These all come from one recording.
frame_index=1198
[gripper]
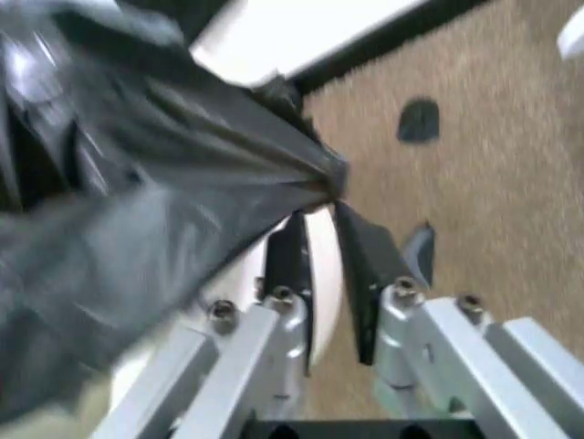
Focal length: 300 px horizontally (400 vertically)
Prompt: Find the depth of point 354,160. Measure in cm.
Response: Roughly 52.2cm.

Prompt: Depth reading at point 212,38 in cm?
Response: I'd say 48.2cm.

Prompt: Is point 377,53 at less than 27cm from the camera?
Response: no

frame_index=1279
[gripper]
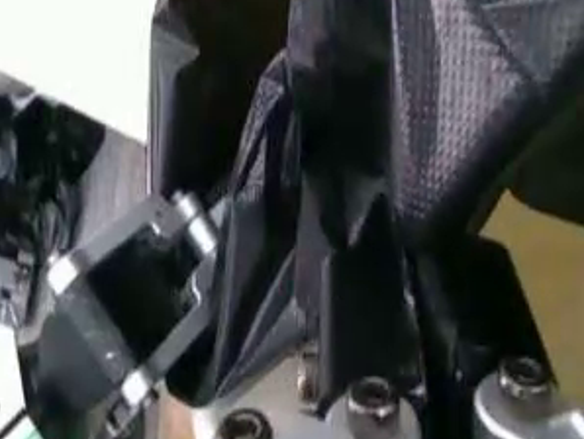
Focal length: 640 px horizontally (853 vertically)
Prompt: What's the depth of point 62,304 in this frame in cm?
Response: The camera is 18.1cm from point 62,304.

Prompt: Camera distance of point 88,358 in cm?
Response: The camera is 17.9cm from point 88,358.

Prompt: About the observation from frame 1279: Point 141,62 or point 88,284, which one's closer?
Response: point 88,284

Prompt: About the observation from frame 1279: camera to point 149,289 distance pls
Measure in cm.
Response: Close to 20.0cm.

